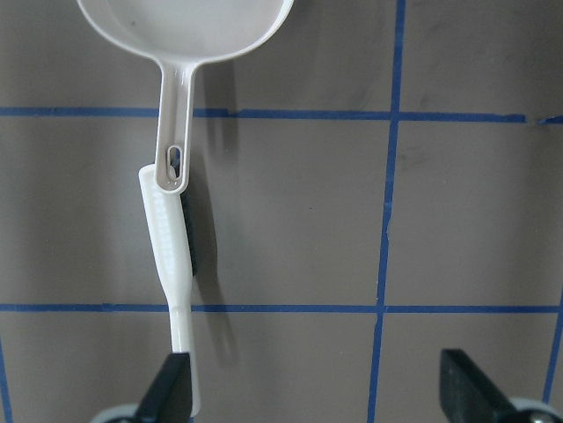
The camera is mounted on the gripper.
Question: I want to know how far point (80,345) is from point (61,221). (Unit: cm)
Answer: 16.3 cm

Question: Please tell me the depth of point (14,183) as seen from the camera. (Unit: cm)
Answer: 46.8 cm

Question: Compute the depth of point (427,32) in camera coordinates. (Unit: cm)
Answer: 44.4 cm

